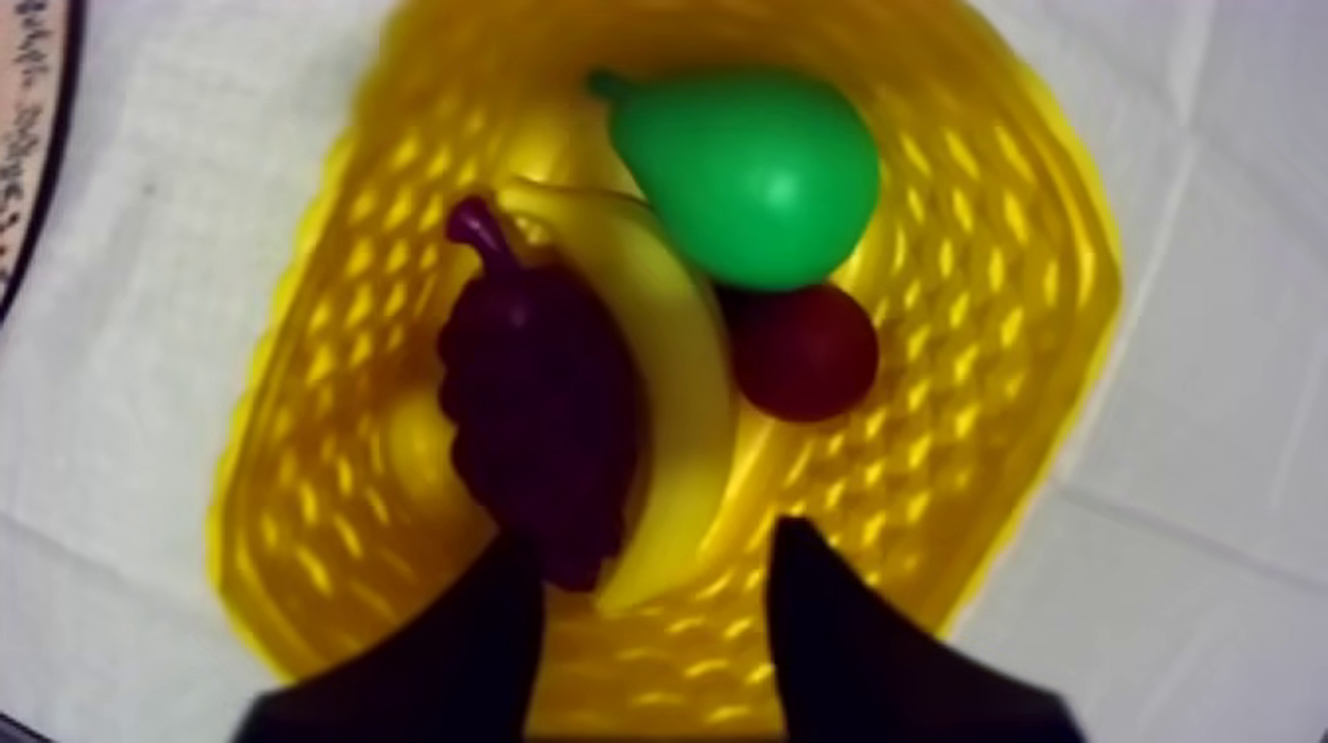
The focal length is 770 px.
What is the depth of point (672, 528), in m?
0.238
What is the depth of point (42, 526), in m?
0.230
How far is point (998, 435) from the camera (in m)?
0.197
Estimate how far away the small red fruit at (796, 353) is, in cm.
22.9
